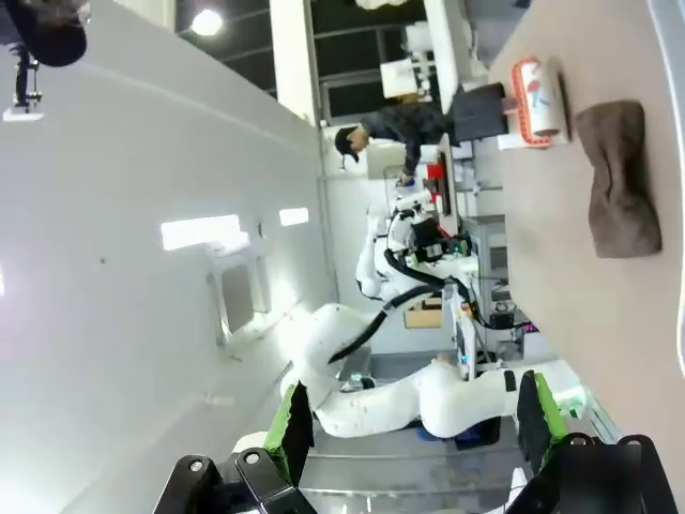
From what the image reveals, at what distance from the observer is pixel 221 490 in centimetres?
9.1

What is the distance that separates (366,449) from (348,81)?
5.146 m

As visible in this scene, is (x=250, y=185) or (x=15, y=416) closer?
(x=15, y=416)

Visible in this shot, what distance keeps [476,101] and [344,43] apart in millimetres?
6022

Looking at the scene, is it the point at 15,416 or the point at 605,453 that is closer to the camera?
the point at 605,453

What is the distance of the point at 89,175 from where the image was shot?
5.809 ft

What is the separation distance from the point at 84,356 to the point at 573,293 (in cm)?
201.9

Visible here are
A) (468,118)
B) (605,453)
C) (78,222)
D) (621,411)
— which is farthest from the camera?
(78,222)

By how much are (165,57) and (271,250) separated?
2319 mm

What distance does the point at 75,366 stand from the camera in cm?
157.3

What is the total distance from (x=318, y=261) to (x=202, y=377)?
10.313 feet

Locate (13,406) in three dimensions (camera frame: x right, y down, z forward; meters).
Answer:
(-1.374, 0.584, 1.165)

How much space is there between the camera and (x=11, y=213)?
1.277 m

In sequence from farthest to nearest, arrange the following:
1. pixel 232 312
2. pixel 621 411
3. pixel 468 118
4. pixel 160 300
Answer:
pixel 232 312, pixel 160 300, pixel 468 118, pixel 621 411

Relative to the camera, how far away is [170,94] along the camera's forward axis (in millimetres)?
2518

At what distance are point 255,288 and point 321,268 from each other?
6.640 feet

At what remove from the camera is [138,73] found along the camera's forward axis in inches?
84.02

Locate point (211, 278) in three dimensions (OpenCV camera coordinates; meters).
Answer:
(-0.984, 0.081, 2.955)

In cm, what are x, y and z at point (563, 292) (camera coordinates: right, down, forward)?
(36.7, 3.9, 56.1)

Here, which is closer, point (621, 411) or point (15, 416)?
point (621, 411)

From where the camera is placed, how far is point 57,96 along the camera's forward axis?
4.883 feet

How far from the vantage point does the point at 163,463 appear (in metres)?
2.045

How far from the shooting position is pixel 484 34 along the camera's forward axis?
10.437ft
